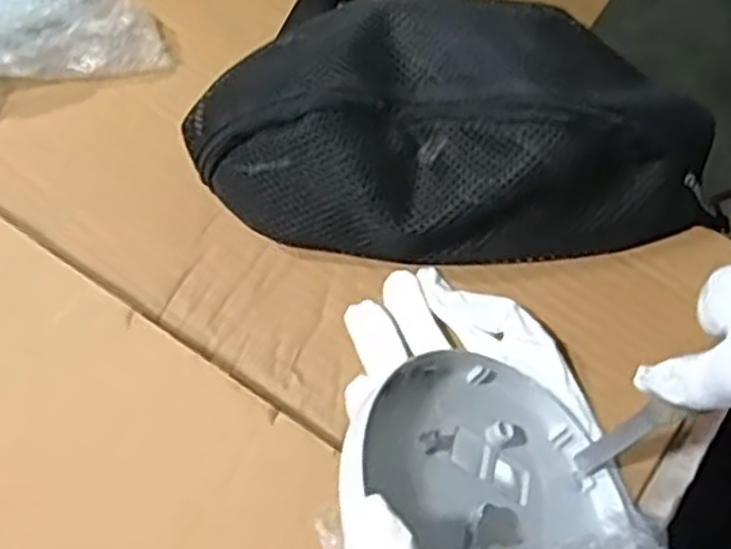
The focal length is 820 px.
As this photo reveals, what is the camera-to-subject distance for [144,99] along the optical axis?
500mm

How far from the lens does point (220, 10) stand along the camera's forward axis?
53.2 centimetres

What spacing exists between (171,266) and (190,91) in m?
0.112

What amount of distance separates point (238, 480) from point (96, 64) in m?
0.261

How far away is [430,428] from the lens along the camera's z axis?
1.190 feet

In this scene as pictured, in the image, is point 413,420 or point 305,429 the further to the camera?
point 305,429

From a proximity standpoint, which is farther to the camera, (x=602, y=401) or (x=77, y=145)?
(x=77, y=145)

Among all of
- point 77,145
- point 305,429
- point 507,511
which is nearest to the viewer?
point 507,511

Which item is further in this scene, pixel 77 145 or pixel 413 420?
pixel 77 145

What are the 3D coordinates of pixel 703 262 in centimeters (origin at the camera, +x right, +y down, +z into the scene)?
(17.9, -0.6, 41.7)

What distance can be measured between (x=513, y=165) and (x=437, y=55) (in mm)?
75

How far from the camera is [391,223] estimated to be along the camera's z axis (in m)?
0.413

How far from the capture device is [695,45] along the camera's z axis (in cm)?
124.9

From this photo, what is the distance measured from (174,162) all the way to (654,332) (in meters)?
0.282

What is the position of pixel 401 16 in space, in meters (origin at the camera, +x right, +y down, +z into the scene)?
(0.019, -0.138, 0.426)

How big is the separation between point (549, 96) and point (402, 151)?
0.080 metres

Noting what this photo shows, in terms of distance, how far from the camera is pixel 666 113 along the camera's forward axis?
1.311 feet

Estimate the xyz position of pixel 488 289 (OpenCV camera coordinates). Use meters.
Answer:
(0.066, 0.007, 0.430)

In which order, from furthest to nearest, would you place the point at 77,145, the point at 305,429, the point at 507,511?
the point at 77,145
the point at 305,429
the point at 507,511

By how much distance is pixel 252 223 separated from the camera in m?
0.444

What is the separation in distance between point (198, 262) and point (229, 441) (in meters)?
0.105

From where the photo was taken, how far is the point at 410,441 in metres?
0.352

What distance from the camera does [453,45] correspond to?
415 mm
